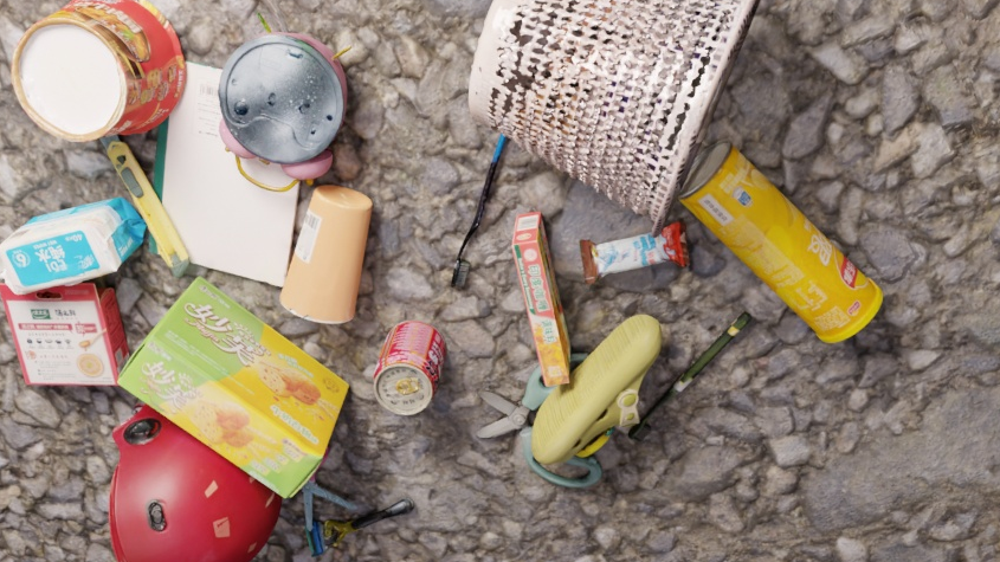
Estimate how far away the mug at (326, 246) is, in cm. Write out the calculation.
Edges: (341, 186), (314, 321)
Real span parallel to the image plane ≈ 13.8 cm
Span in pixels = √((341 − 314)² + (321 − 186)²) = 138 px
Focal length ≈ 1090 px
Distance from the camera = focal length × real span ÷ span in pixels = 1090 × 13.8 ÷ 138 = 109.0 cm
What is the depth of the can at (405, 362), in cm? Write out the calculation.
Edges: (422, 321), (395, 414)
Real span parallel to the image plane ≈ 10.0 cm
Span in pixels = √((422 − 395)² + (414 − 321)²) = 97 px
Distance from the camera = focal length × real span ÷ span in pixels = 1090 × 10.0 ÷ 97 = 112.4 cm
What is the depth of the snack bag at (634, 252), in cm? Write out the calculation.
Edges: (582, 262), (686, 242)
Real span parallel to the image plane ≈ 10.4 cm
Span in pixels = √((686 − 582)² + (262 − 242)²) = 106 px
Distance from the camera = focal length × real span ÷ span in pixels = 1090 × 10.4 ÷ 106 = 106.9 cm
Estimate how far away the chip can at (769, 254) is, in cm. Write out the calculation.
Edges: (694, 161), (865, 327)
Real span parallel to the image plane ≈ 22.2 cm
Span in pixels = √((865 − 694)² + (327 − 161)²) = 238 px
Distance from the camera = focal length × real span ÷ span in pixels = 1090 × 22.2 ÷ 238 = 101.7 cm
